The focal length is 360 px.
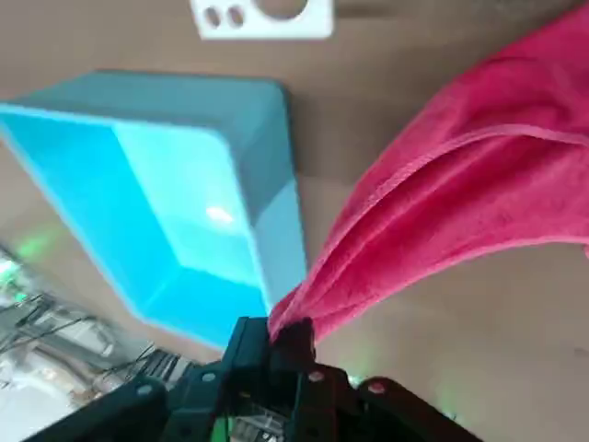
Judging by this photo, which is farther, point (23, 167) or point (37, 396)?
point (37, 396)

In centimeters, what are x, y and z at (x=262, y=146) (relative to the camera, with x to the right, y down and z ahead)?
(-2.6, -5.8, 26.7)

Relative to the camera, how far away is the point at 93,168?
396 mm

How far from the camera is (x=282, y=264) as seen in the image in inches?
13.72

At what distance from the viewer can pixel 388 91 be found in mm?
258

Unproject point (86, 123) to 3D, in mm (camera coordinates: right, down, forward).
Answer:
(-225, -108, 377)

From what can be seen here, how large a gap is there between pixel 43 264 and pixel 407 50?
953 mm

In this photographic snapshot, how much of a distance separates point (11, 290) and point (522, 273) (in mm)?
1144

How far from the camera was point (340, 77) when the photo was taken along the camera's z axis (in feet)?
0.87

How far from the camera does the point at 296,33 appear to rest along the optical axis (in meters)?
0.16

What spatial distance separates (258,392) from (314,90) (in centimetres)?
23.3

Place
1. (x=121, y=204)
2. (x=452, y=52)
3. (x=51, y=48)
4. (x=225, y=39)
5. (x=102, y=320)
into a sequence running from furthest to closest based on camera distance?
(x=102, y=320)
(x=121, y=204)
(x=51, y=48)
(x=225, y=39)
(x=452, y=52)

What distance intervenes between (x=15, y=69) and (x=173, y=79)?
0.781 ft

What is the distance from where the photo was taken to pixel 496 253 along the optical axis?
1.039 feet

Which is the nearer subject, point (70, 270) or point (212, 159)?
point (212, 159)

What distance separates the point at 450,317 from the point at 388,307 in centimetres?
6.9

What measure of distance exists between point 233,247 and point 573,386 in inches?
16.93

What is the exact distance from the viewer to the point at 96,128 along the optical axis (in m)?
0.39

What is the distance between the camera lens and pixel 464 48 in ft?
0.73

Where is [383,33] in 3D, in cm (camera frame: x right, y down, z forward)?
(5.7, -12.7, 23.5)

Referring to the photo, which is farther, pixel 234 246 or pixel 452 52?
pixel 234 246

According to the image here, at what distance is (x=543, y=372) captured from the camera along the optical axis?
15.75 inches

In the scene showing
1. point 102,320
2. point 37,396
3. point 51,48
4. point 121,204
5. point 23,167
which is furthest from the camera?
point 37,396
